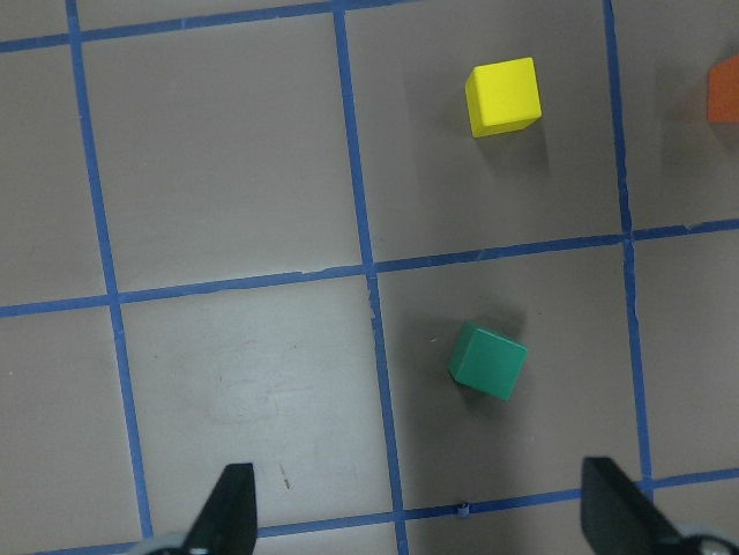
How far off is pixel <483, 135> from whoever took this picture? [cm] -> 48.3
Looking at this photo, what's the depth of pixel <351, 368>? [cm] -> 49.8
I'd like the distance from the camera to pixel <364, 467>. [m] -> 0.503
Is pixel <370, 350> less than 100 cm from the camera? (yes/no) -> Yes
